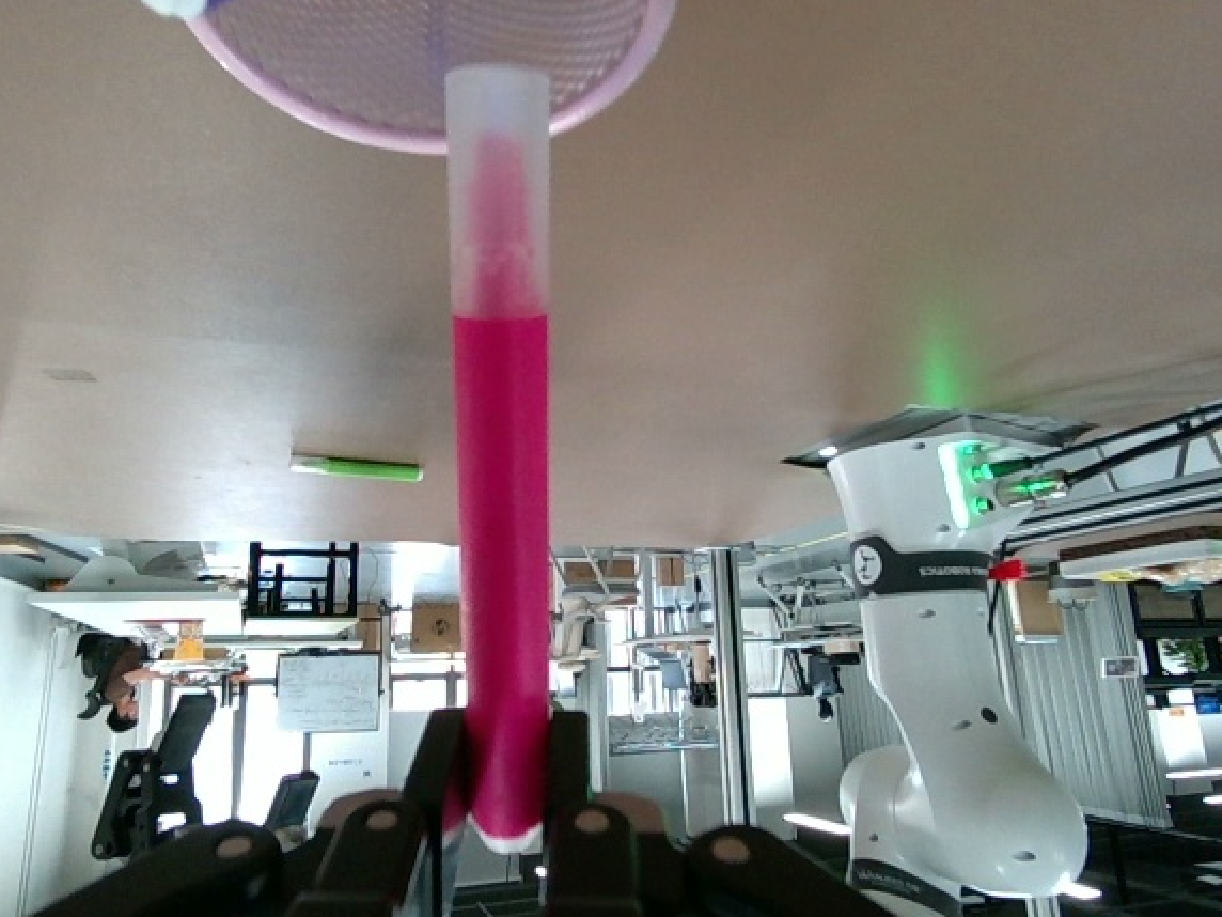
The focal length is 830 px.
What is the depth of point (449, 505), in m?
1.03
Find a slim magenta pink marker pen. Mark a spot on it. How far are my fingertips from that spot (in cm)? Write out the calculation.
Where the fingertips would meet: at (512, 759), depth ~ 16.4 cm
Slim magenta pink marker pen: at (500, 475), depth ~ 12.8 cm
Ahead = object depth - fingertip depth = 12.8 - 16.4 = -3.6 cm
Right of the fingertips ~ 0.1 cm
Down from the fingertips ~ -5.7 cm
Total distance = sqrt(ahead**2 + right**2 + down**2) = sqrt((-3.6)**2 + 0.1**2 + (-5.7)**2) = 6.7 cm
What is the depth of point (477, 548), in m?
0.13
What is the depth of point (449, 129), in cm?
11.6
